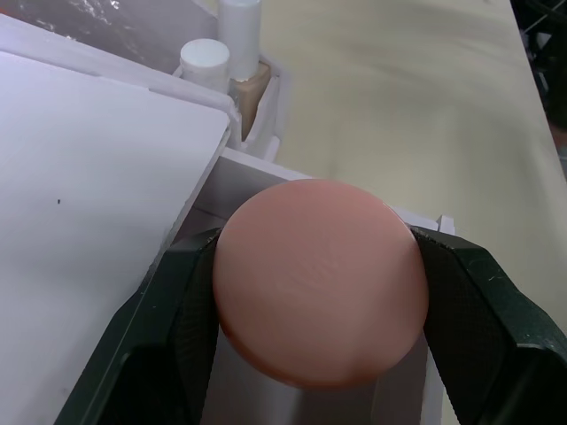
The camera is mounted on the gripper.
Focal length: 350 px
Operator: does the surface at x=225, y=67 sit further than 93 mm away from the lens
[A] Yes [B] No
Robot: A
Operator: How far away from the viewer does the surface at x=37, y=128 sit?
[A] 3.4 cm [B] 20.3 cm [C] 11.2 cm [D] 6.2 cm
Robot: C
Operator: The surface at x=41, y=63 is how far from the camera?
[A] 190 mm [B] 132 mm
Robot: B
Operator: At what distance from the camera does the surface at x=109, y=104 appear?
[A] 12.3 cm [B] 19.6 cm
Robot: A
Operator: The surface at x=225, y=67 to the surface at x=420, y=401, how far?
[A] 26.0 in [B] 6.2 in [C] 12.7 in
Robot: B
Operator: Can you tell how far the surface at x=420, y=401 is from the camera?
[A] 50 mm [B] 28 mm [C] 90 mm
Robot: C
